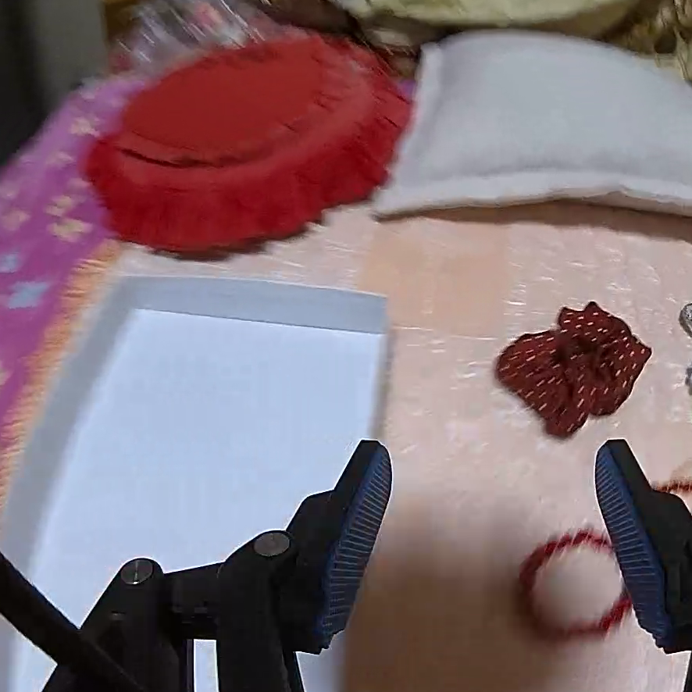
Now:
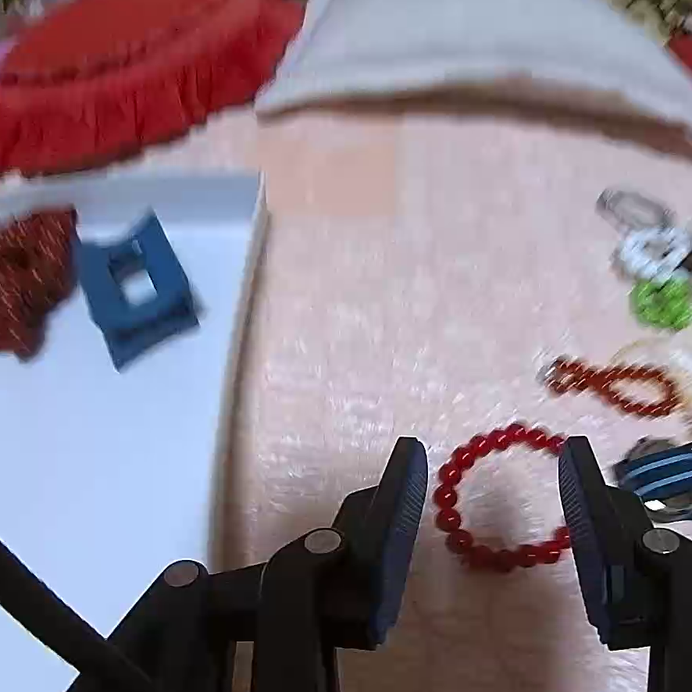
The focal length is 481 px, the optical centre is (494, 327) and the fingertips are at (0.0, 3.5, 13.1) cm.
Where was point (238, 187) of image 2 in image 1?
[365, 307]
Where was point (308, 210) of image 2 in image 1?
[424, 322]
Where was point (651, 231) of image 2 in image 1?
out of view
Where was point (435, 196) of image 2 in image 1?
[536, 309]
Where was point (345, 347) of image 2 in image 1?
[456, 455]
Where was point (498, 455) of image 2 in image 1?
[570, 551]
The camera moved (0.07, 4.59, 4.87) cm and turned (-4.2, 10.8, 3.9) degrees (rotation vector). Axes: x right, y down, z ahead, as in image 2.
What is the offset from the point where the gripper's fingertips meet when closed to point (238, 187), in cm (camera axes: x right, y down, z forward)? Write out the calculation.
Match in image 1: (365, 307)
Lens distortion: too large to triangulate
Depth by eye ≈ 21.7 cm
Right of the camera ≈ -13.3 cm
Down from the camera ≈ -7.3 cm
From the fingertips = (right, down, depth) − fingertips = (-13.3, -7.3, 21.7) − (0.0, 3.5, 13.1) = (-13.3, -10.8, 8.6) cm
Between the fingers? no
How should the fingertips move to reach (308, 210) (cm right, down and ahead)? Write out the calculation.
Match in image 1: (424, 322)
Lens distortion: too large to triangulate
Depth by eye ≈ 25.7 cm
Right of the camera ≈ -10.8 cm
Down from the camera ≈ -6.7 cm
From the fingertips = (right, down, depth) − fingertips = (-10.8, -6.7, 25.7) − (0.0, 3.5, 13.1) = (-10.8, -10.2, 12.6) cm
Between the fingers? no
